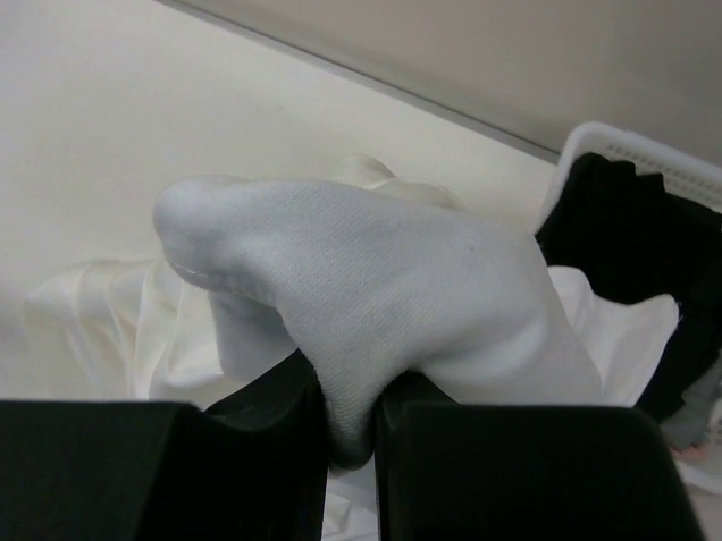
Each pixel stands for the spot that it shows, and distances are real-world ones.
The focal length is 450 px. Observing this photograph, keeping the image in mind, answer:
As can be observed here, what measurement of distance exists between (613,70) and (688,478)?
428 millimetres

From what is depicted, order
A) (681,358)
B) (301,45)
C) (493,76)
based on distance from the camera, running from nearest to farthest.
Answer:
1. (681,358)
2. (493,76)
3. (301,45)

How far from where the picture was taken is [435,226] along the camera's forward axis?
0.343ft

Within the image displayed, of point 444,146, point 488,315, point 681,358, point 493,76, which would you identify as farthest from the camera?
point 444,146

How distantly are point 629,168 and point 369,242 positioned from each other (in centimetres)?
54.0

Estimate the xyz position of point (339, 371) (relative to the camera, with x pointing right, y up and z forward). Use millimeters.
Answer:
(-4, -21, 92)

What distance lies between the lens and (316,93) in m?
0.634

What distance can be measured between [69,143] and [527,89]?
60.4 cm

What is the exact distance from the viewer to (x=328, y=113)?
0.625m

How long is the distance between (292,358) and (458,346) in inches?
1.51

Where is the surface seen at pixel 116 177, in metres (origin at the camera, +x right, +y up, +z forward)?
(-0.316, 0.120, 0.578)

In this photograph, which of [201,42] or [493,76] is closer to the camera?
[493,76]

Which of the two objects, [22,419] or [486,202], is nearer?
[22,419]

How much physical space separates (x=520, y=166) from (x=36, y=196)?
2.085 feet

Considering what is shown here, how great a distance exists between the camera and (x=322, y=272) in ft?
0.310

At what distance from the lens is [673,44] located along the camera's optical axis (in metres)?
0.439

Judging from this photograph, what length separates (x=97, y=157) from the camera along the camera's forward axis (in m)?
0.586

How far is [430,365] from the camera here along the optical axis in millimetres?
101

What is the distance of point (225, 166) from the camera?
59.1cm

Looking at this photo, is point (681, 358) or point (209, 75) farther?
point (209, 75)

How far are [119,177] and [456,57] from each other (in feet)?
1.517

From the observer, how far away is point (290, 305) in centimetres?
9.5

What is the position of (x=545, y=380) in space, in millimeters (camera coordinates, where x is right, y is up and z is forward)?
(49, -29, 117)
